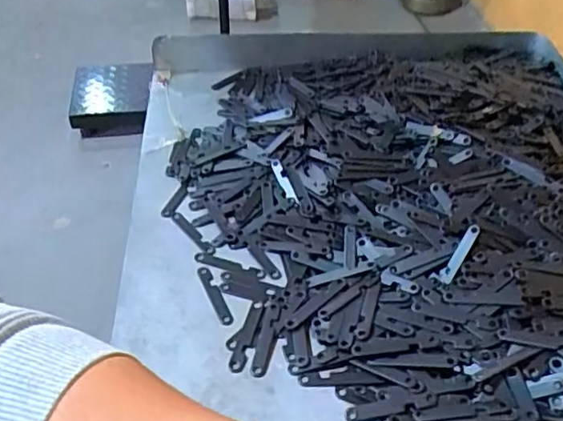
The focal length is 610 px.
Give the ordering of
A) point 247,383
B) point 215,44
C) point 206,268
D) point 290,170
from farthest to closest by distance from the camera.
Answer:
point 215,44 → point 290,170 → point 206,268 → point 247,383

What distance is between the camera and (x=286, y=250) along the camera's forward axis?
0.44 metres

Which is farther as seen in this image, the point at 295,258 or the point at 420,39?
the point at 420,39

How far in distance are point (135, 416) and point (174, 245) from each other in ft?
0.65

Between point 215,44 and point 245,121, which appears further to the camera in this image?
point 215,44

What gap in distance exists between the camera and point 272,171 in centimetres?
49.2

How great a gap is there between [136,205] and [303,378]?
0.20m

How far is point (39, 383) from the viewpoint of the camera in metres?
0.27

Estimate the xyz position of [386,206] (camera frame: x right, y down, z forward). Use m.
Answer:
(0.077, -0.003, 0.452)

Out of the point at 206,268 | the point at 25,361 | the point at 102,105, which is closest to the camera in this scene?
the point at 25,361

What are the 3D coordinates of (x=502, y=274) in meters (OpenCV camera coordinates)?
(0.141, 0.041, 0.392)

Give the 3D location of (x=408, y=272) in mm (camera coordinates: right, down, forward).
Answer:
(85, 41, 409)

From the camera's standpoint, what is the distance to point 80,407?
261mm

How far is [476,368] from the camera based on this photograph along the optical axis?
35.5 cm

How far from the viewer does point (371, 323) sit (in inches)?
15.09

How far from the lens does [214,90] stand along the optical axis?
0.60 meters

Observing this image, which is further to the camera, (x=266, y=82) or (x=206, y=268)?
(x=266, y=82)

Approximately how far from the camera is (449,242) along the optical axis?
415mm

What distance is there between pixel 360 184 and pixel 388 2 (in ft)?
7.17

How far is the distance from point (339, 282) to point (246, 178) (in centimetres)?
13.1

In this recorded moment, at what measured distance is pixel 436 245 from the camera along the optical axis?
418 mm

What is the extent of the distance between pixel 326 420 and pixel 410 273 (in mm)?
115

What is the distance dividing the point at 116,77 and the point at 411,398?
179.0 centimetres
